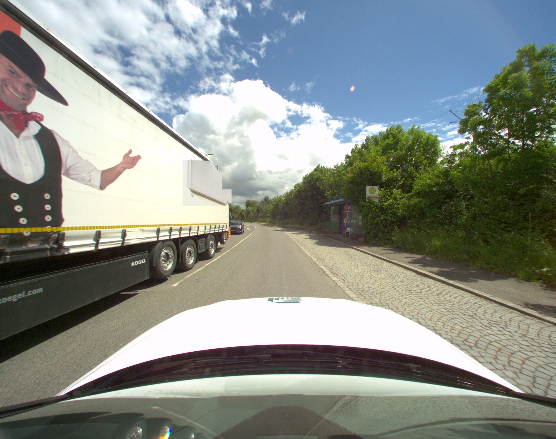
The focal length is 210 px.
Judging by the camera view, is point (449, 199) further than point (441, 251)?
Yes

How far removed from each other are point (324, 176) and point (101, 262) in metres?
22.6

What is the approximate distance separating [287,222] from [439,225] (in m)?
33.8

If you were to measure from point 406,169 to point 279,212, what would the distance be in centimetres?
4317

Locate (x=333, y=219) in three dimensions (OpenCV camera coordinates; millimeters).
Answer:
(4825, 133, 19318)

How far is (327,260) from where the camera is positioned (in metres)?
7.61

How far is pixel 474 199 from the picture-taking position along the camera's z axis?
9.19m

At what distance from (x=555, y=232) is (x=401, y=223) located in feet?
20.7

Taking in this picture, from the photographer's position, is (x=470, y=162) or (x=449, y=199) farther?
(x=449, y=199)

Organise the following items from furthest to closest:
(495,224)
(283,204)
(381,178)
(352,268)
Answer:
(283,204) > (381,178) > (495,224) > (352,268)

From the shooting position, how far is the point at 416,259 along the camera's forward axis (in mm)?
7572

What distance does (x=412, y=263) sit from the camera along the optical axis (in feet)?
22.5

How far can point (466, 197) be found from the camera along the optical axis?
971 centimetres

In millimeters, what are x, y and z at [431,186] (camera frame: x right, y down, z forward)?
(7231, -1520, 10064)

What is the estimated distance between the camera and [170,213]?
211 inches

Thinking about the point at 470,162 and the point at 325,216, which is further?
the point at 325,216

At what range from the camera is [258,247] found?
11.7 metres

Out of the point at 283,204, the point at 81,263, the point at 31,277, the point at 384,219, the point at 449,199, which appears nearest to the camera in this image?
the point at 31,277

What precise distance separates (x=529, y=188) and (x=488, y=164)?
177cm

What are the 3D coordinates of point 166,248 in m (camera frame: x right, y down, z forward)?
(-2.95, 0.77, 5.35)

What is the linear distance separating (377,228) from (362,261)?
506cm

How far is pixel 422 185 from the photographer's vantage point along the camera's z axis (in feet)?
35.5

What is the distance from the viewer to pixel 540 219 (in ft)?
21.1
